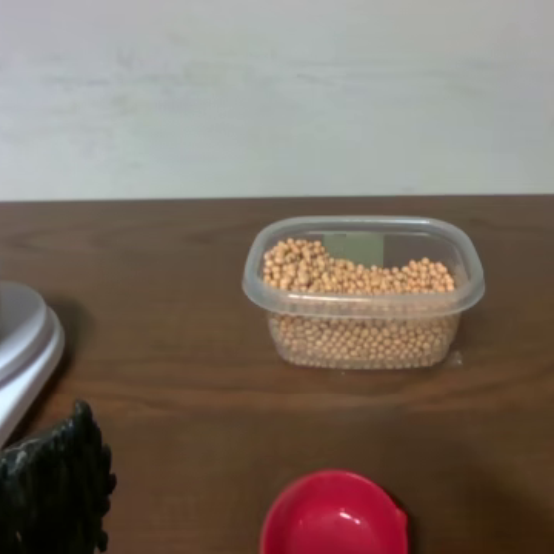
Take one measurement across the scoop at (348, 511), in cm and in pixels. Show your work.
True size ≈ 6.0 cm
Opposite edges: (270, 511), (402, 511)
Size in pixels = 402 - 270 = 132 px
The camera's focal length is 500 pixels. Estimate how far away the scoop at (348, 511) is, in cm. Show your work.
Distance = focal length · true size / size in pixels = 500 · 6.0 / 132 = 22.7 cm
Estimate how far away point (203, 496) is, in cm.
26.9
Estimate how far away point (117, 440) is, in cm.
30.1
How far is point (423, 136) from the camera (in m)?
0.58
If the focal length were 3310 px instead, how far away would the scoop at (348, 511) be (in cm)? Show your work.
Distance = focal length · true size / size in pixels = 3310 · 6.0 / 132 = 150.5 cm
